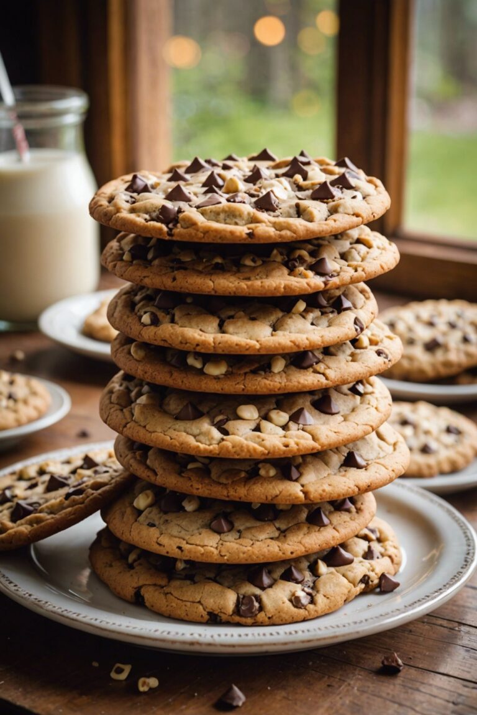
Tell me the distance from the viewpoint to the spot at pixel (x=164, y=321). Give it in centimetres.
Somewhere near 46.0 centimetres.
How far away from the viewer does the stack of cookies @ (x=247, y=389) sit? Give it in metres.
0.452 metres or so.
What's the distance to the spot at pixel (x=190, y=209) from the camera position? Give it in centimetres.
I'd estimate 45.1 centimetres.
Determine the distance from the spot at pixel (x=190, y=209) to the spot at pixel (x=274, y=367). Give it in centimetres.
Just about 5.7 centimetres.
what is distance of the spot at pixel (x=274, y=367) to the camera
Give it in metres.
Depth: 0.457 metres.
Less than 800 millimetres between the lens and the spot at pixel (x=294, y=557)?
Yes.
